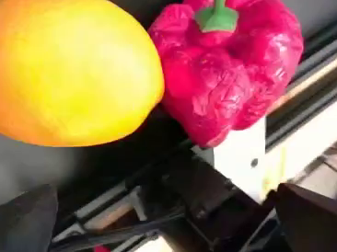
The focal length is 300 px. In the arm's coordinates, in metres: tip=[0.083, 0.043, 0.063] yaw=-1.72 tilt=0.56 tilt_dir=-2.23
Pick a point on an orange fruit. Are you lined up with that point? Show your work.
Orange fruit: at (57, 66)
Where the gripper would land: (90, 105)
Error right in the image ≈ -0.024 m
Error up in the image ≈ 0.042 m
Image right, in the arm's axes = (cos(yaw), sin(yaw)) = (cos(-1.72), sin(-1.72)) = (-0.149, -0.989)
Image up, in the arm's axes = (-sin(yaw), cos(yaw)) = (0.989, -0.149)
Move = error right * image right + error up * image up = -0.024 * (-0.149, -0.989) + 0.042 * (0.989, -0.149) = (0.045, 0.017) m
New position = tip + move = (0.083, 0.043) + (0.045, 0.017) = (0.128, 0.060) m
Length of the move = sqrt(0.045^2 + 0.017^2) = 0.048 m
Lined up (within 0.02 m)? 0.048 >= 0.02, so no
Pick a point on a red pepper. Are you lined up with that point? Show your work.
Red pepper: at (226, 53)
Where the gripper would land: (90, 105)
Error right in the image ≈ 0.055 m
Error up in the image ≈ 0.033 m
Image right, in the arm's axes = (cos(yaw), sin(yaw)) = (cos(-1.72), sin(-1.72)) = (-0.149, -0.989)
Image up, in the arm's axes = (-sin(yaw), cos(yaw)) = (0.989, -0.149)
Move = error right * image right + error up * image up = 0.055 * (-0.149, -0.989) + 0.033 * (0.989, -0.149) = (0.024, -0.059) m
New position = tip + move = (0.083, 0.043) + (0.024, -0.059) = (0.107, -0.016) m
Length of the move = sqrt(0.024^2 + (-0.059)^2) = 0.064 m
Lined up (within 0.02 m)? 0.064 >= 0.02, so no
